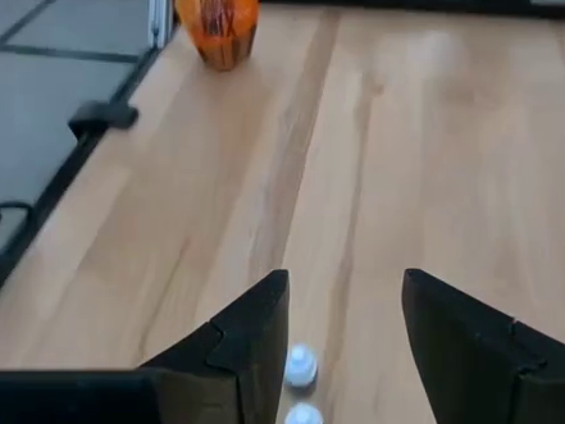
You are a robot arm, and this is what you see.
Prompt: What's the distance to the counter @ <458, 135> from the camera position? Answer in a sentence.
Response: Looking through the camera, the counter @ <458, 135> is about 13.6 in away.

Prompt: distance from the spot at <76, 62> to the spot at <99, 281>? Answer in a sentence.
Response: Between the spot at <76, 62> and the spot at <99, 281>, the distance is 11.1 in.

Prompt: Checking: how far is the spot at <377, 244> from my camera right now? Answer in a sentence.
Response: The distance from the camera to the spot at <377, 244> is 11.3 in.

